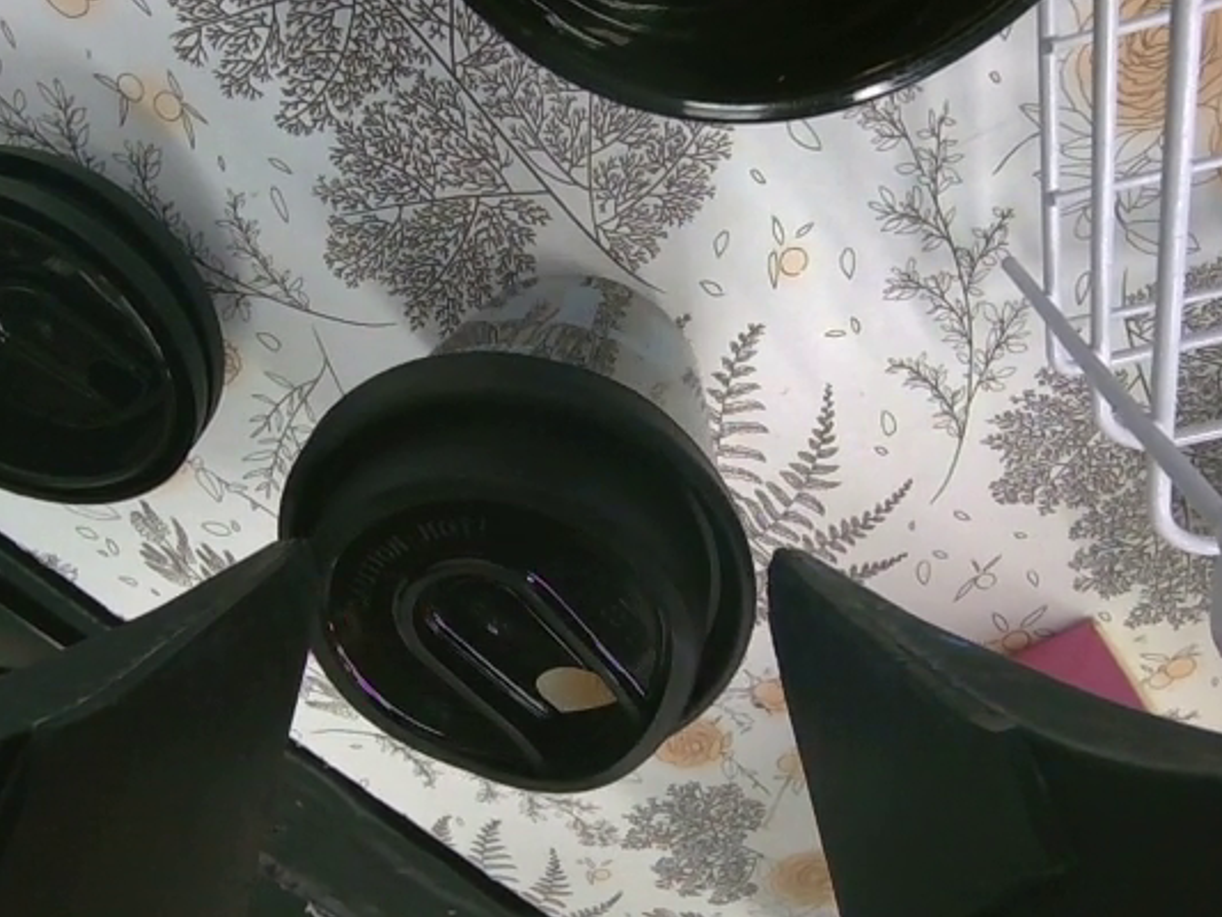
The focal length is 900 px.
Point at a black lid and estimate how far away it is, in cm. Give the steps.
Position in the image: (521, 569)
Opposite edges: (290, 475), (741, 656)
Span in pixels = sqrt((741 - 290)^2 + (656 - 475)^2) = 486 px
True span: about 8.5 cm
Depth = focal length * true span / span in pixels = 900 * 8.5 / 486 = 15.7 cm
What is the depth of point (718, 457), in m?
0.264
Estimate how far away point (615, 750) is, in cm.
16.2
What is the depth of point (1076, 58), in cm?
20.2
